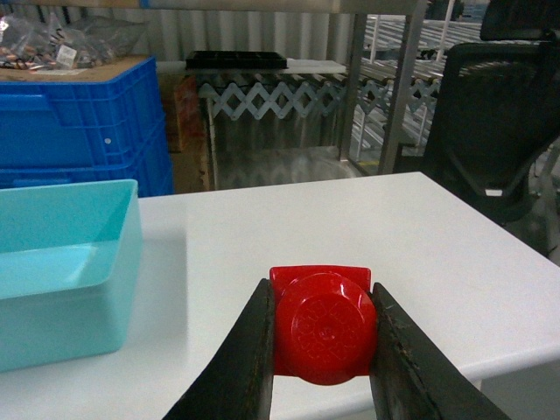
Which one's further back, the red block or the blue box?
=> The blue box
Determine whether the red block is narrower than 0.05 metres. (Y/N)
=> Y
